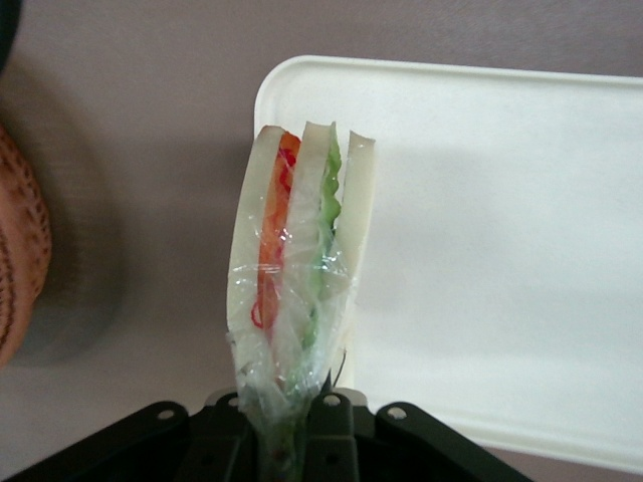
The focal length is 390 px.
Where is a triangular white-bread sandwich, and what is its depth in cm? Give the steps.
Pixel: (297, 238)
Opposite edges: (265, 424), (320, 125)
Size in the image = sqrt((320 - 265)**2 + (424 - 125)**2) = 304 px
Actual size ~ 12.1 cm
Distance from the camera = focal length * actual size / size in the image = 390 * 12.1 / 304 = 15.5 cm
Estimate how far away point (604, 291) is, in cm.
25.7
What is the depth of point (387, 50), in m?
0.23
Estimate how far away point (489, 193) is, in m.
0.25
